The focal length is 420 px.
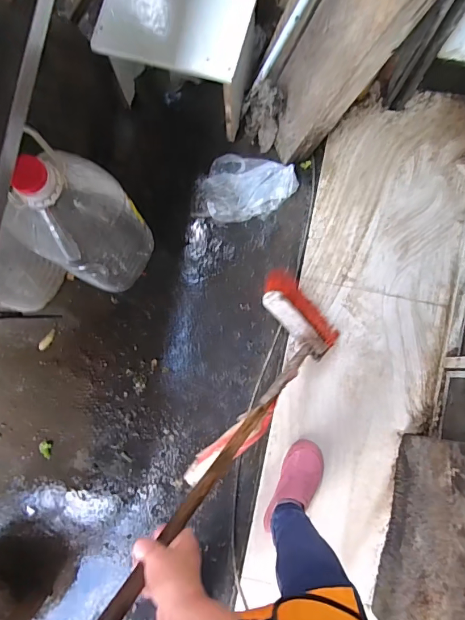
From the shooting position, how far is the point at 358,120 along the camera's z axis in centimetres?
118.3

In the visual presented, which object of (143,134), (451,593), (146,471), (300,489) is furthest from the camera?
(143,134)

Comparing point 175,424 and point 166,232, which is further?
point 166,232

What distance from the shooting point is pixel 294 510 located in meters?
0.894

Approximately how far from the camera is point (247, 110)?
1.164m

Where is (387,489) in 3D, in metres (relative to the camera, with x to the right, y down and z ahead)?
(0.395, 0.460, 1.041)

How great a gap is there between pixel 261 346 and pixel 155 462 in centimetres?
42.1

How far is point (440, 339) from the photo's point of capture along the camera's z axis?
1091mm

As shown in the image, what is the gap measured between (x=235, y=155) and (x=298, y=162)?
0.176 metres

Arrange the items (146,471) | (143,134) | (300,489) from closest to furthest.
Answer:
(300,489) → (146,471) → (143,134)

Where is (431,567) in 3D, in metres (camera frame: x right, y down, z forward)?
(0.421, 0.546, 0.853)

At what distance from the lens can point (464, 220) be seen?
1.133 meters

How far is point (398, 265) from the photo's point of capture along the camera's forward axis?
1123 mm

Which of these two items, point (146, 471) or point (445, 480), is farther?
point (146, 471)

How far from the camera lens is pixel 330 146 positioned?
116.3 centimetres

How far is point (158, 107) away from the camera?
3.985 feet

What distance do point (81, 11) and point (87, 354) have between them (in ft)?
2.748

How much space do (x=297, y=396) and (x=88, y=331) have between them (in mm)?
591

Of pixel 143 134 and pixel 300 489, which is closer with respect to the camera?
pixel 300 489

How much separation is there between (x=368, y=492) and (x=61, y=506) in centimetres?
80.7

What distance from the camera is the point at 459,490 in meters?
0.824

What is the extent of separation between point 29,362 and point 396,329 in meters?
0.990

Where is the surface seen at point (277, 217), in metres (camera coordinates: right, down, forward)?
(0.125, -0.254, 1.180)
